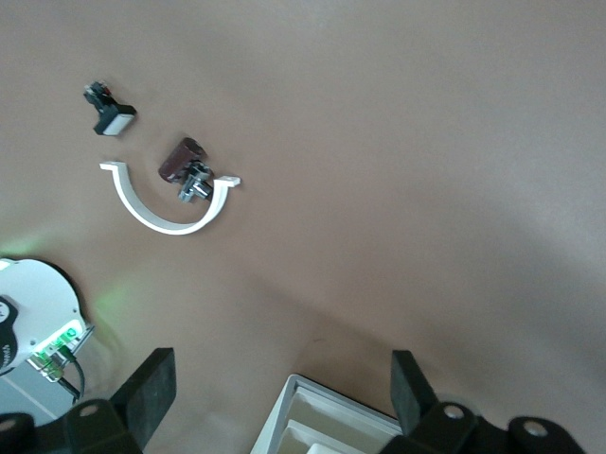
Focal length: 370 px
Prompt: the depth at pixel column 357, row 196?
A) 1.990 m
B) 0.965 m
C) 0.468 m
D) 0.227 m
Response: C

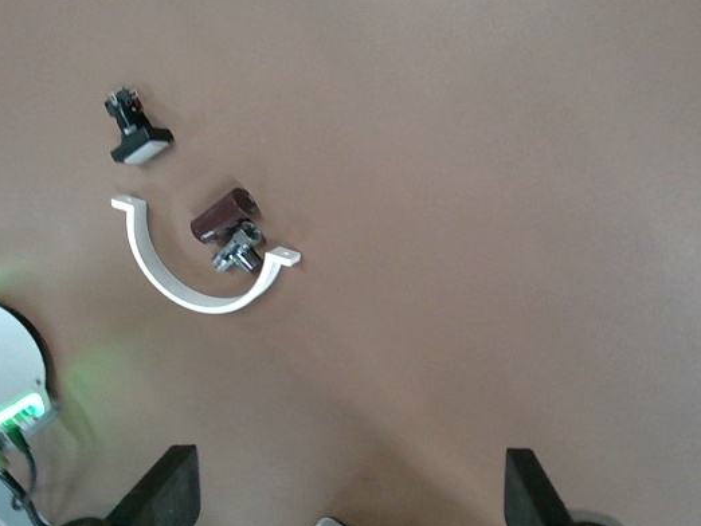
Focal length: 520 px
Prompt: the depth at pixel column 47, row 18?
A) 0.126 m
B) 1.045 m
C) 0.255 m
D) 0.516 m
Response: D

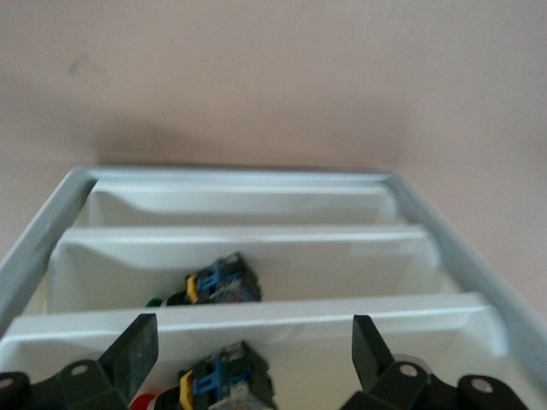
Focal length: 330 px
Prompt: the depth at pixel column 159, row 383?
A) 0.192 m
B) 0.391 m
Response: A

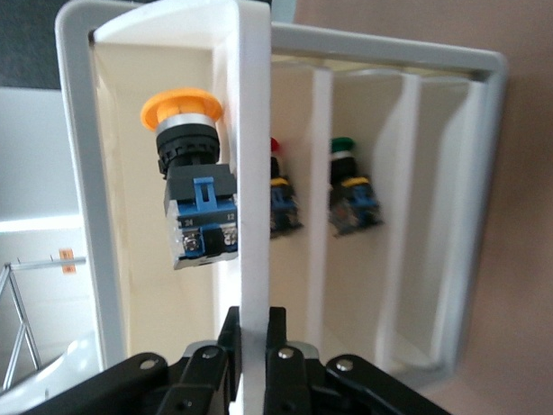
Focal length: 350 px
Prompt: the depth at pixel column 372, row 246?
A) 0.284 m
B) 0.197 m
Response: A

